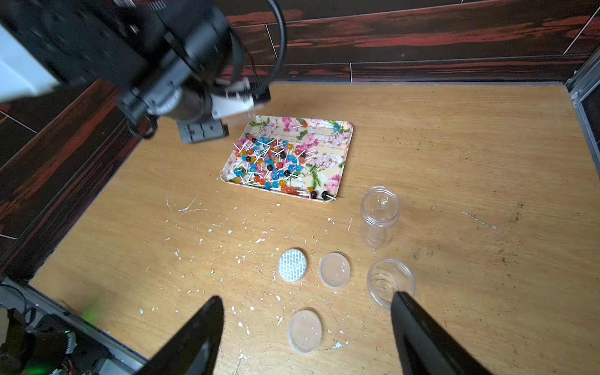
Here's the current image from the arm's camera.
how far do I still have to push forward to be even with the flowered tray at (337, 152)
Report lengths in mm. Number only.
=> 407
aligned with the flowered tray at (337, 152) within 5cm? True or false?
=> False
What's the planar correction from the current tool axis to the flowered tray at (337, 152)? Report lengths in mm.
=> 75 right, 65 down
